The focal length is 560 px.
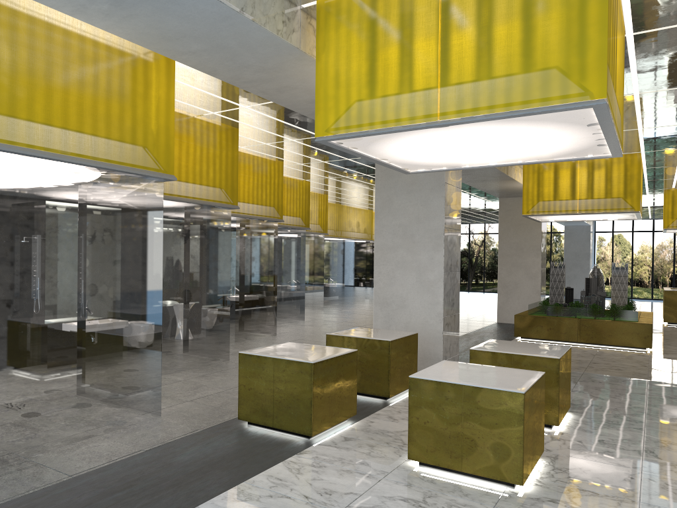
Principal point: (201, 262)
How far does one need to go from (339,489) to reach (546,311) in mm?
15880

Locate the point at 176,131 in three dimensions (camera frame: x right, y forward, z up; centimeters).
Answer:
(-55, 1249, 289)

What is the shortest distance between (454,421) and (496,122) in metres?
3.50

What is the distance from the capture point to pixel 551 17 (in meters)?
5.64

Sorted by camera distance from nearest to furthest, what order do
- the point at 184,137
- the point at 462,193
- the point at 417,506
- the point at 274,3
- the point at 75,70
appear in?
the point at 417,506
the point at 274,3
the point at 75,70
the point at 184,137
the point at 462,193

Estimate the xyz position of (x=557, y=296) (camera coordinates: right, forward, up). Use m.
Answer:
(12.68, 20.13, -1.21)

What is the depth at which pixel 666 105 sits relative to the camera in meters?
11.7

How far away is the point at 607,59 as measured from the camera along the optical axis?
17.8 ft

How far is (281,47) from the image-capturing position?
736cm

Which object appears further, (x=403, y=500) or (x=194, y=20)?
(x=194, y=20)

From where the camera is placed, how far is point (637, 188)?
16.7 m

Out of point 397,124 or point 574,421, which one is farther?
point 574,421

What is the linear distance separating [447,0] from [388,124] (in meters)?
1.43

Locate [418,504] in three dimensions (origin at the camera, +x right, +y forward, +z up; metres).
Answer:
(2.31, 6.03, -2.58)

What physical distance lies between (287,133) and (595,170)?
10191 millimetres

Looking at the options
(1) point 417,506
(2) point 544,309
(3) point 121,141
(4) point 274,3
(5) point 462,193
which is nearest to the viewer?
(1) point 417,506

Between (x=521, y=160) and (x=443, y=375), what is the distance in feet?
12.2

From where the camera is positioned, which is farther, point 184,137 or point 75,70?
point 184,137

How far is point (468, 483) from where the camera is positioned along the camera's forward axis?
663 cm

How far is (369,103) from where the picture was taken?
6823mm

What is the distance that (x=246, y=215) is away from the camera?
17431mm

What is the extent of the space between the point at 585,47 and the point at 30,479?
742cm

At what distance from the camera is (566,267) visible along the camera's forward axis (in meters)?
41.7
